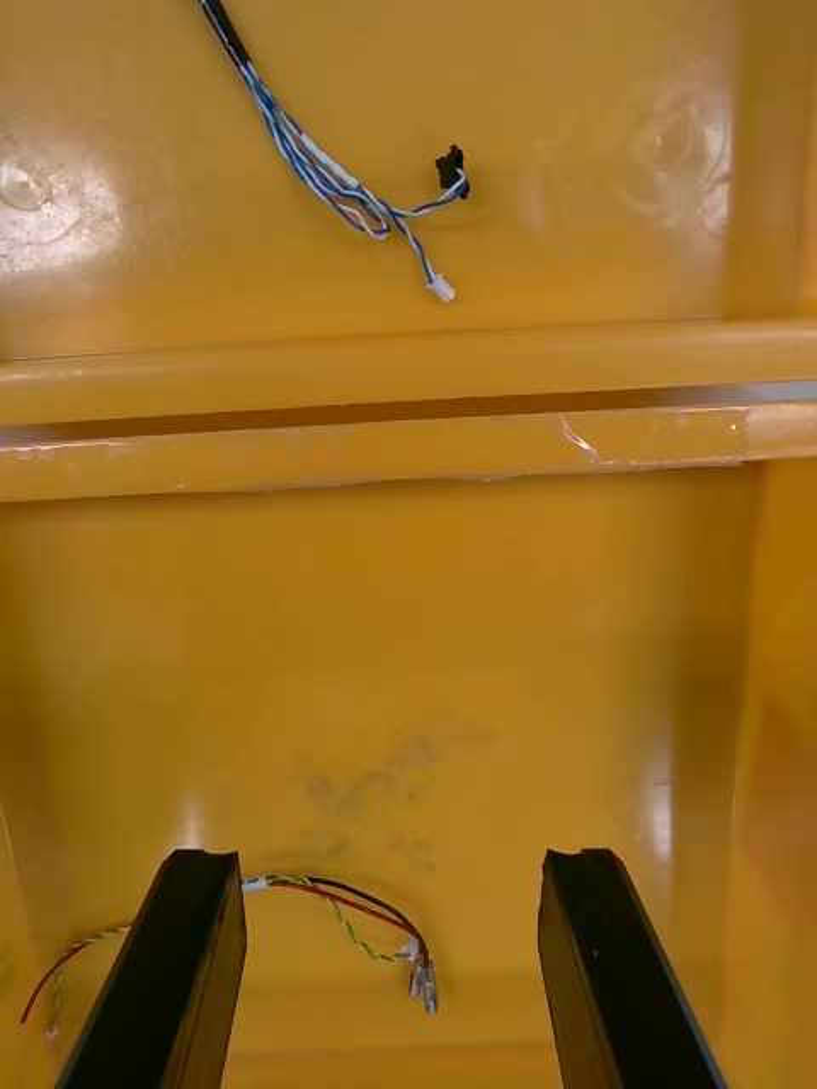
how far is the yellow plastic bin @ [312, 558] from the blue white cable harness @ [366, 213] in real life Somewhere around 11.8 cm.
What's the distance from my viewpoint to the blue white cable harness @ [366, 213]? It's about 21.5 cm away.
